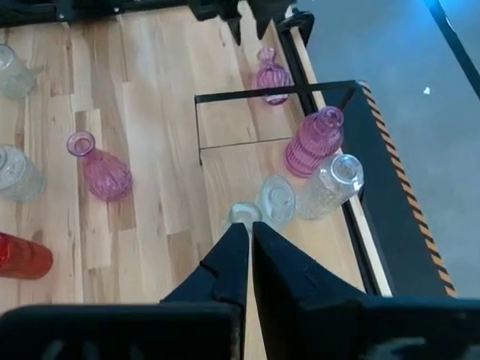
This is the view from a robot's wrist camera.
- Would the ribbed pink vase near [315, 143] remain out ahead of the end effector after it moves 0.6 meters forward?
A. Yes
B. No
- B.
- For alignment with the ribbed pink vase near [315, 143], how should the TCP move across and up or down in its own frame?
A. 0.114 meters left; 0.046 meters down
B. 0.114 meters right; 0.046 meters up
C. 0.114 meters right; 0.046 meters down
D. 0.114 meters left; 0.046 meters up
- C.
